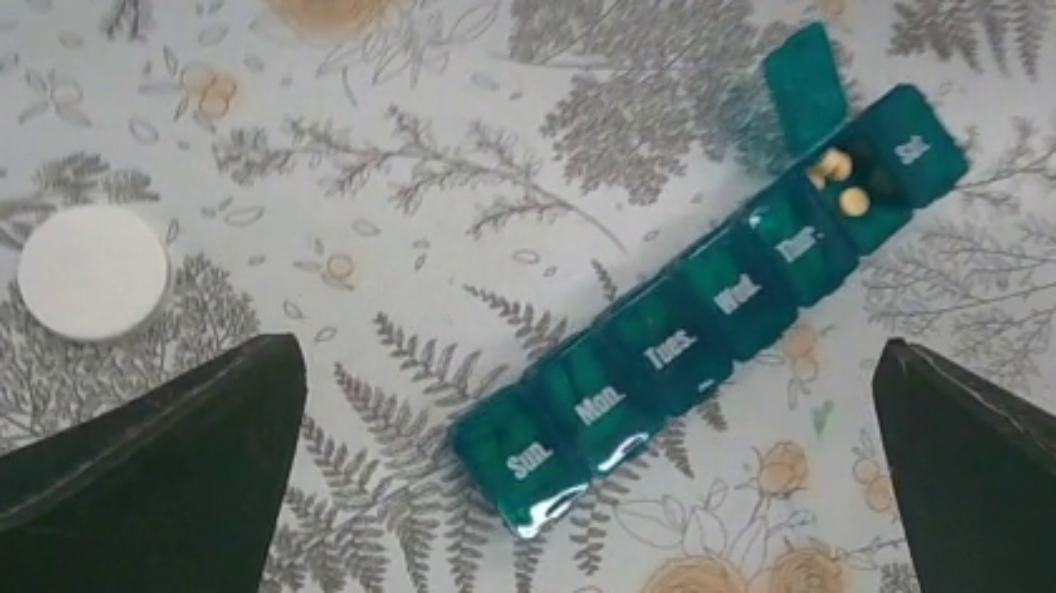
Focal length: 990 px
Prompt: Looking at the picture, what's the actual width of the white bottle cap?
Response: Looks like 0.039 m.

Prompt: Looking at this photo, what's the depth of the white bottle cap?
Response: It's roughly 0.275 m from the lens.

